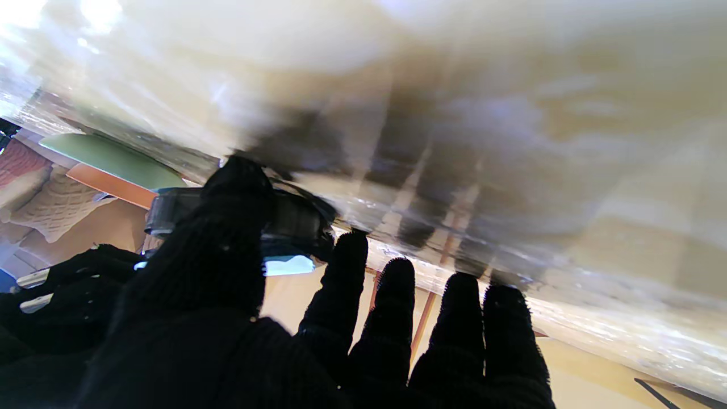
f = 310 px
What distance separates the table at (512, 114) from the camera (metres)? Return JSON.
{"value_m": 0.033}
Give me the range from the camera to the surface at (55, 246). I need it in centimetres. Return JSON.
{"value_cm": 71.5}
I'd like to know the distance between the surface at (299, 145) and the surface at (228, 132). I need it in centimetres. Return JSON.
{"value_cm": 2.5}
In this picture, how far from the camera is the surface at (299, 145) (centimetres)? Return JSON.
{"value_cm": 6.8}
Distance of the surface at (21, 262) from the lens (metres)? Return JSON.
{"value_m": 0.700}
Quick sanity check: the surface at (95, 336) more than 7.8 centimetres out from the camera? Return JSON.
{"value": true}
